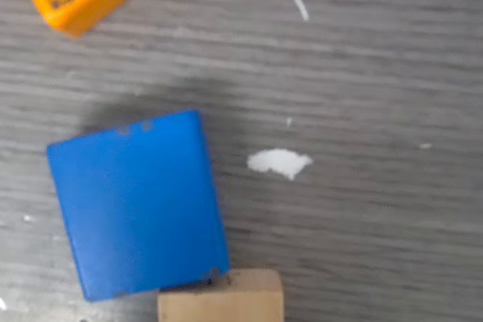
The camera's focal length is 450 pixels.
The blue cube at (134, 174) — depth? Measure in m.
The depth is 0.083 metres.
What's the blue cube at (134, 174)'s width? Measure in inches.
About 1.1 inches, judging by the image.
